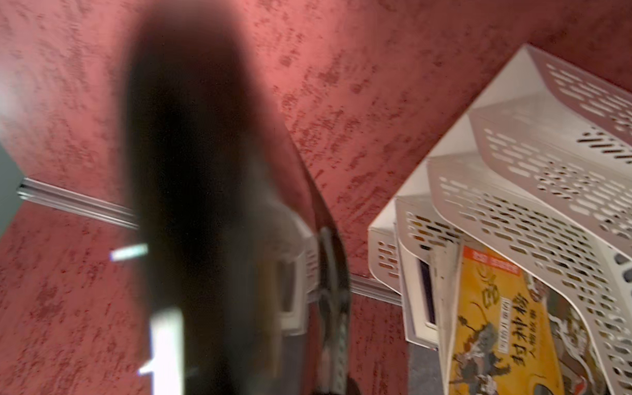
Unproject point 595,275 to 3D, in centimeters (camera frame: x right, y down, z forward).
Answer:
(35.7, 9.3, 45.3)

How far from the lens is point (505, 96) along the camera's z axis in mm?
377

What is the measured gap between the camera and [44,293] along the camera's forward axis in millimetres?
702

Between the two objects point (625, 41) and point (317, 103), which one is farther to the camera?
point (317, 103)

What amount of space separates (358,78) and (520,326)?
0.33 meters

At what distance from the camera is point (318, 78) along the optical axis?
0.41 metres

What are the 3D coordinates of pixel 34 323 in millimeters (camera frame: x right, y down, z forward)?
(-560, 235, 677)

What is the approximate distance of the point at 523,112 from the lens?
390mm

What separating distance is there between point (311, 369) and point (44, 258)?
86.8cm

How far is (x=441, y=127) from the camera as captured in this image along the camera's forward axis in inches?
17.51

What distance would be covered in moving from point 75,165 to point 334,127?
529mm

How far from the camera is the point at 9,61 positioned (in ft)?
1.49

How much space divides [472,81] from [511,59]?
4.2 cm

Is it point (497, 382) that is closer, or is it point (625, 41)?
point (625, 41)

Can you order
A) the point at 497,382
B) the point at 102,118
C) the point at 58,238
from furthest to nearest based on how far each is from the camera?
the point at 58,238 → the point at 102,118 → the point at 497,382

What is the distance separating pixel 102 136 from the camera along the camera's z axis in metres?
0.56

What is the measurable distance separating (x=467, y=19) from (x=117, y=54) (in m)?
0.39

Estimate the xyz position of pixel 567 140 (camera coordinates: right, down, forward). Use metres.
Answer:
(0.294, -0.062, 0.415)

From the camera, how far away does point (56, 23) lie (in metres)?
0.39

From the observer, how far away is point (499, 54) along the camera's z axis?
352 mm

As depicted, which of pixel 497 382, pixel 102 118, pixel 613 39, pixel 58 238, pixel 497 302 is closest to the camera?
pixel 613 39

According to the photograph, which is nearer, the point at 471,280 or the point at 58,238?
the point at 471,280

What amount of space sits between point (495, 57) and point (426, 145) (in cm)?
14.0
